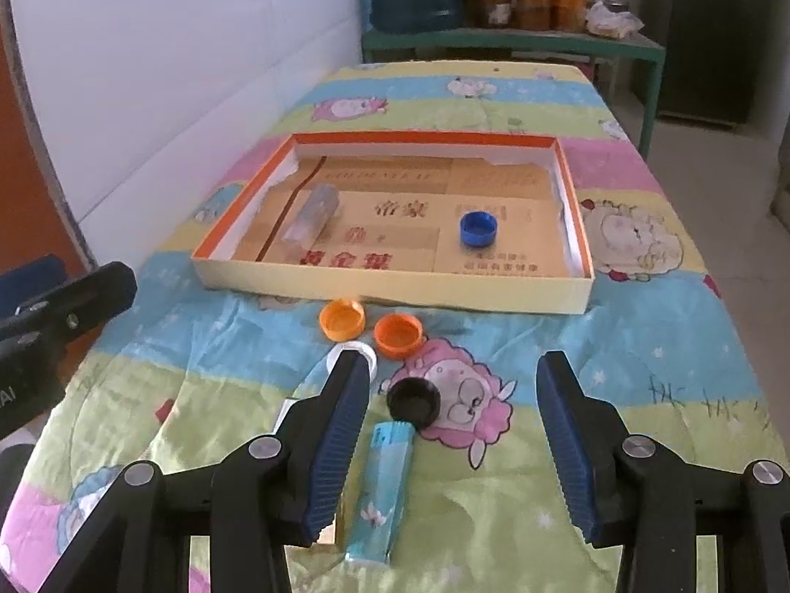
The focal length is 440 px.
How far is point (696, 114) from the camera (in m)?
1.972
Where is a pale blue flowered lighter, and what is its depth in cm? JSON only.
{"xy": [383, 491], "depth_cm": 19.4}
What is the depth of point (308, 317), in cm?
29.6
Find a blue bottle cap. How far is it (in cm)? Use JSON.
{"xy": [479, 229], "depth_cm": 37.2}
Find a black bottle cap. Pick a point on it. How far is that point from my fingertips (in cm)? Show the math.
Where the fingertips would meet: at (460, 367), depth ≈ 12.9 cm
Black bottle cap: at (414, 399), depth ≈ 24.0 cm
Forward = object depth - fingertip depth = 24.0 - 12.9 = 11.1 cm
Right of the fingertips ≈ -2.5 cm
Down from the fingertips ≈ 5.1 cm
Straight-line distance = sqrt(forward^2 + right^2 + down^2) = sqrt(11.1^2 + (-2.5)^2 + 5.1^2) = 12.5 cm
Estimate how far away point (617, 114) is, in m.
2.028
